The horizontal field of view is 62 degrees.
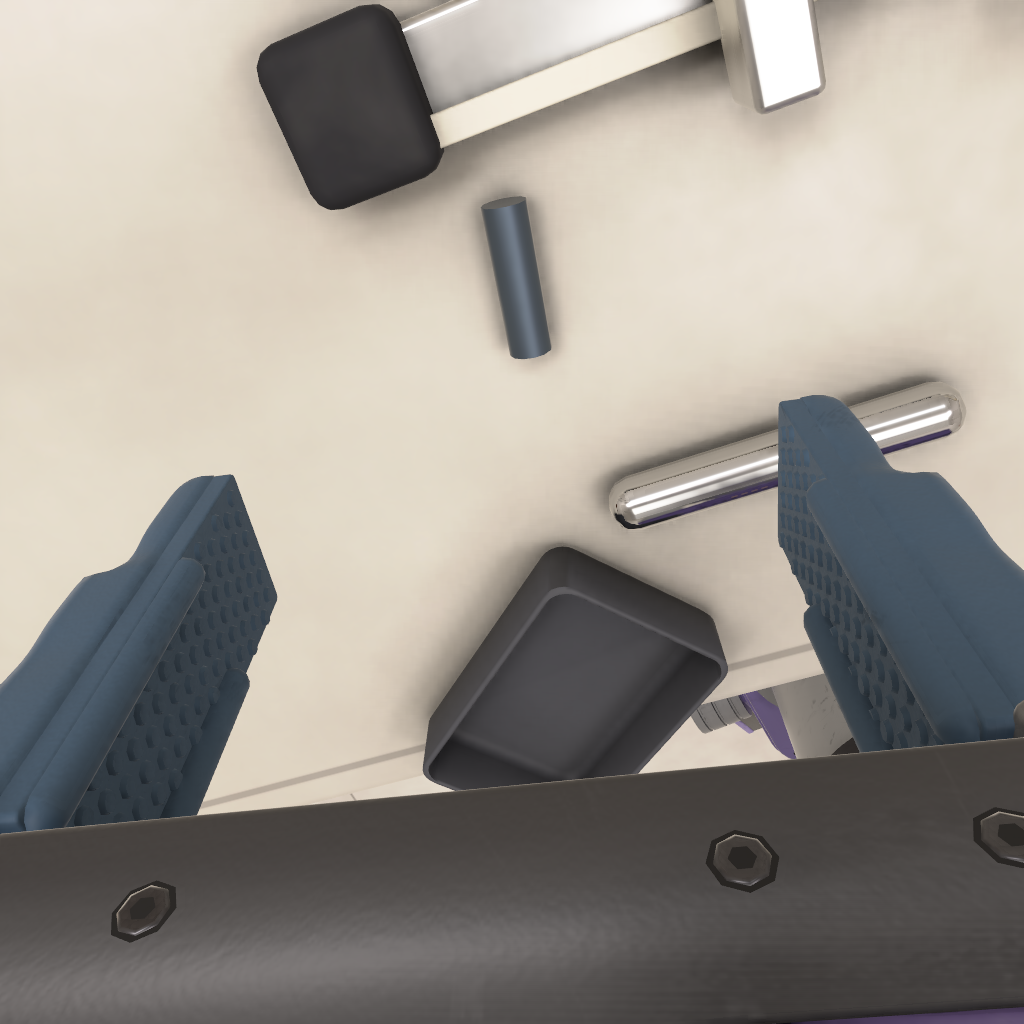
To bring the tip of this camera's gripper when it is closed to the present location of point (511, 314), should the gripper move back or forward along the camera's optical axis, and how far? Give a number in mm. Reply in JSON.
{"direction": "forward", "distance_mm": 151}

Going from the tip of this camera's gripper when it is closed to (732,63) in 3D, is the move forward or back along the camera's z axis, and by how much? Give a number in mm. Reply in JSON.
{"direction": "forward", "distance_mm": 94}

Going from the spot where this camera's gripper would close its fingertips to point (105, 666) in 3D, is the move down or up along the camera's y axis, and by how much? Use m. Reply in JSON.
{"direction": "down", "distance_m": 0.020}

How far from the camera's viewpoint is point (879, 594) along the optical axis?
9.7cm

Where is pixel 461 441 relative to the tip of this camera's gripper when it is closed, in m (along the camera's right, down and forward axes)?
(-0.020, -0.028, 0.193)

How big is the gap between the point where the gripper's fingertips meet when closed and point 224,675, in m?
0.056

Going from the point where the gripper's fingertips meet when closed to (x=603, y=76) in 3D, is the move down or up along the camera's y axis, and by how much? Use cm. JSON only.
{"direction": "up", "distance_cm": 13.1}

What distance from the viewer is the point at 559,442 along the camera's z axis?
346mm

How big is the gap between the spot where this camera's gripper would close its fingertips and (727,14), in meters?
0.170

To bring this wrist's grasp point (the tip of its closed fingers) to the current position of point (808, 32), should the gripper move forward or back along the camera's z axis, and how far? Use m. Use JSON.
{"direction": "forward", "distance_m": 0.072}

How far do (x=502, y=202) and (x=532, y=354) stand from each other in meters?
0.053

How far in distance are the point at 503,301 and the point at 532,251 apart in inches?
0.79

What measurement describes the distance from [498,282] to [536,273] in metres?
0.014

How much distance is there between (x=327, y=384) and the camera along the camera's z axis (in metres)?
0.335

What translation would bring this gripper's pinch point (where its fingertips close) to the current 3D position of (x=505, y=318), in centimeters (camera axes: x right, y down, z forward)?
(-0.2, -6.9, 15.4)

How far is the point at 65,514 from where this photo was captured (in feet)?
1.207

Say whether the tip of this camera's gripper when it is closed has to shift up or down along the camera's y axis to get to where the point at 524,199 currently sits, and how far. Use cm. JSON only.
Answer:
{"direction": "up", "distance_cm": 10.5}

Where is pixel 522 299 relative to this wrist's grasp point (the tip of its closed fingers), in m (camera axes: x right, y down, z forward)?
(0.004, -0.074, 0.147)

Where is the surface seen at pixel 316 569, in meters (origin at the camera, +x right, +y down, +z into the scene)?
(-0.088, 0.026, 0.381)

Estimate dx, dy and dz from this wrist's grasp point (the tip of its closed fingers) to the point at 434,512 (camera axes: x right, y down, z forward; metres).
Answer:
(-0.033, 0.001, 0.211)
